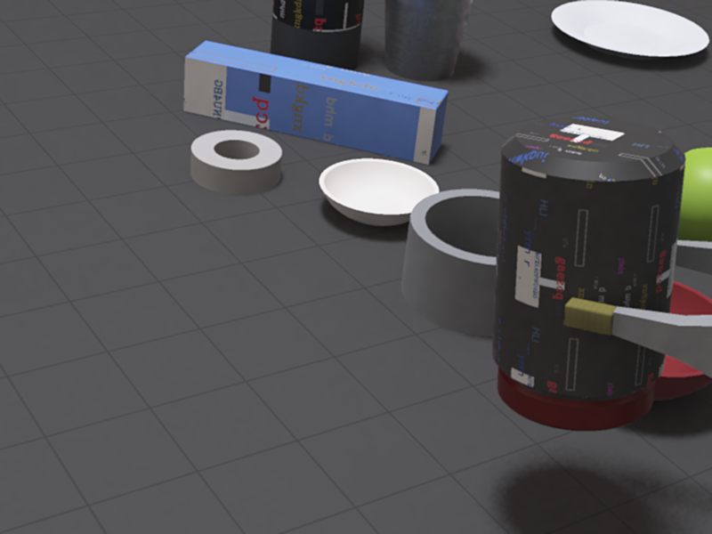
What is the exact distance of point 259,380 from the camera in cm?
67.6

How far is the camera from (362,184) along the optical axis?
872 millimetres

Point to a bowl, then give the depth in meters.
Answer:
(376, 190), 0.872 meters

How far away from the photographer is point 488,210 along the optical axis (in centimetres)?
78.8

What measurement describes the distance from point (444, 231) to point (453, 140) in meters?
0.196

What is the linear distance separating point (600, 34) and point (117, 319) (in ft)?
2.168

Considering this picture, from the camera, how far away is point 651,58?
1162mm

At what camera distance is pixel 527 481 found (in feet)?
2.047

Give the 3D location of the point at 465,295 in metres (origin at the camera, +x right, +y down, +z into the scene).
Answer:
(0.062, 0.017, 0.723)

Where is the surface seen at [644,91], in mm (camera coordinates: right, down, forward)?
(251, -153, 1095)

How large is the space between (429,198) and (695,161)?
0.188 m

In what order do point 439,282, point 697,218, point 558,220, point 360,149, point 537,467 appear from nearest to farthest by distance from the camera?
point 558,220 < point 537,467 < point 439,282 < point 697,218 < point 360,149

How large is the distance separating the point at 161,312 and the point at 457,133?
34.5cm

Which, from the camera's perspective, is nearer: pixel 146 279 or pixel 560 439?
pixel 560 439

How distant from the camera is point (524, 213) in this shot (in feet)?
1.715

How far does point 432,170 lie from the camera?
0.919m

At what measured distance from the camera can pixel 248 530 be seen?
575mm

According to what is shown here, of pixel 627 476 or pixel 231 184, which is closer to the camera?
pixel 627 476
